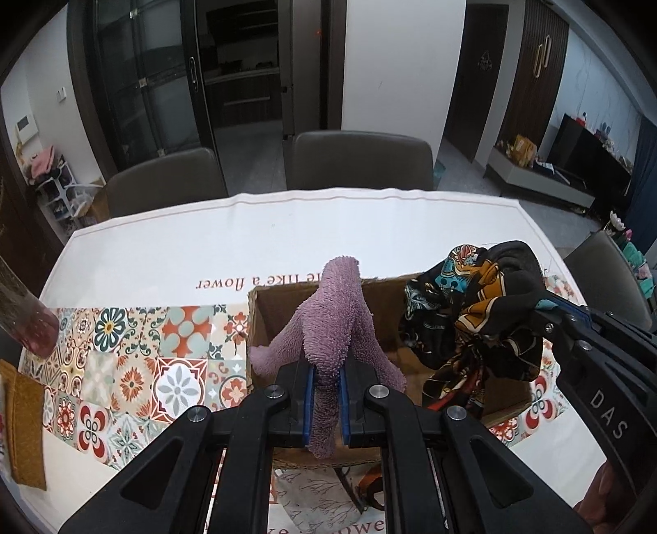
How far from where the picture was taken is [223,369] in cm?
31.9

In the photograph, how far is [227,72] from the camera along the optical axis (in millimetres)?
2214

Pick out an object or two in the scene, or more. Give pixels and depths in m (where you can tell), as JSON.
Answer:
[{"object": "open cardboard box", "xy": [263, 325]}, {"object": "purple towel", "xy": [329, 325], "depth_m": 0.104}, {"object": "tiled tablecloth", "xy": [136, 362], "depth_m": 0.310}]

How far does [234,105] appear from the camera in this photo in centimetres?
252.2

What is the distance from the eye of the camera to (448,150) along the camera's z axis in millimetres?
2575

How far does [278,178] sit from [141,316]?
182.0cm

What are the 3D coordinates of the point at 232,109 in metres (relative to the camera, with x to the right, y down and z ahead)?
(-1.200, -2.191, 2.566)

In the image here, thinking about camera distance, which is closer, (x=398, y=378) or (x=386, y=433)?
(x=386, y=433)

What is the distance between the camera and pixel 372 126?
1.164 metres

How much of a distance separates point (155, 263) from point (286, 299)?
1.238 feet

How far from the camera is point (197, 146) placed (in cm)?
126.0

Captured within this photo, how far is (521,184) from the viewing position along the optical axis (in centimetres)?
180.0

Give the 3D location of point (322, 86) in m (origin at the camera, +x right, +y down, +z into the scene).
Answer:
(-0.014, -1.019, 1.053)

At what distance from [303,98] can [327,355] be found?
1.526m

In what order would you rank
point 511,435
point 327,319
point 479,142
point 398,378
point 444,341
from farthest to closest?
1. point 479,142
2. point 511,435
3. point 444,341
4. point 398,378
5. point 327,319

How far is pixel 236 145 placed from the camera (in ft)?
7.907

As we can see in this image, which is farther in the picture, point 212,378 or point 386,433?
point 212,378

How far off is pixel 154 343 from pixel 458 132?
140.42 inches
